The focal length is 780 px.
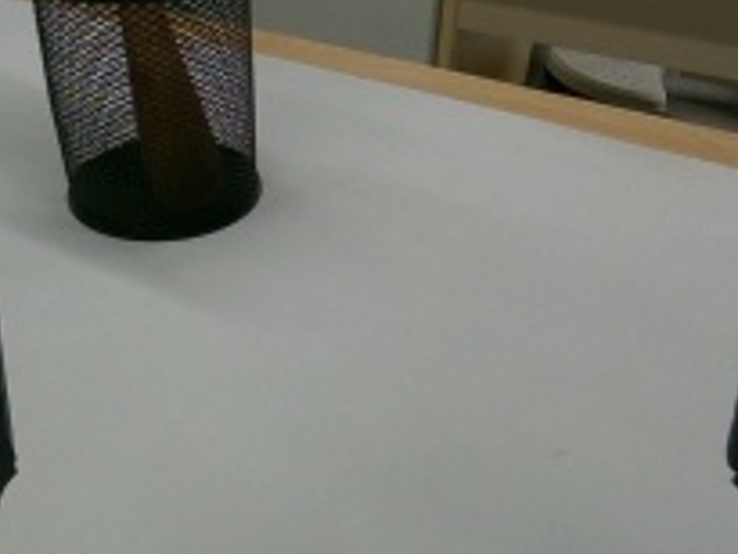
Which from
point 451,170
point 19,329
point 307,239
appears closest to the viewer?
point 19,329

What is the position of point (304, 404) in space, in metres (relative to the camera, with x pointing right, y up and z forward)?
(-0.020, -0.039, 0.236)

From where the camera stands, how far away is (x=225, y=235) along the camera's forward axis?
0.312 meters

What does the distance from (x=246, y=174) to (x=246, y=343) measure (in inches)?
3.55

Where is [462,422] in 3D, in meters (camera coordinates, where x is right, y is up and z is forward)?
(0.027, -0.043, 0.235)

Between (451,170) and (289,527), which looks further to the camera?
(451,170)

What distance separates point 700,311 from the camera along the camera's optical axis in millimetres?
291

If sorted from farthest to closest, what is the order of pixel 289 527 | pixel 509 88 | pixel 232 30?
pixel 509 88
pixel 232 30
pixel 289 527

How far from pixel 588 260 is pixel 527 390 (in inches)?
3.30

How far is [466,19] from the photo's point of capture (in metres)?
1.514

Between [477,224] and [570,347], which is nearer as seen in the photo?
[570,347]

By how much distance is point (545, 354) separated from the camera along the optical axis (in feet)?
0.867

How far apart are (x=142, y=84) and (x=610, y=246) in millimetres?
193

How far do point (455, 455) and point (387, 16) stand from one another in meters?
1.422

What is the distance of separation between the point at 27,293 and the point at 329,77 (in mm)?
248

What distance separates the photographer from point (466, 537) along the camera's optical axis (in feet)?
0.662

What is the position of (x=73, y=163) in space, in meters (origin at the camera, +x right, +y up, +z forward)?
(-0.116, 0.045, 0.297)

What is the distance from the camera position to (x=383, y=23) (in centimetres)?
154.3

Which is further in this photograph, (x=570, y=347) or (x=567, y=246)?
(x=567, y=246)

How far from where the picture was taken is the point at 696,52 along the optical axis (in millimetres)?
1353

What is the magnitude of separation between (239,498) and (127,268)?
118 mm

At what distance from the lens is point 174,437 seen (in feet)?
0.725

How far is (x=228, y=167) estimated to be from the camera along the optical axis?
30.7 centimetres
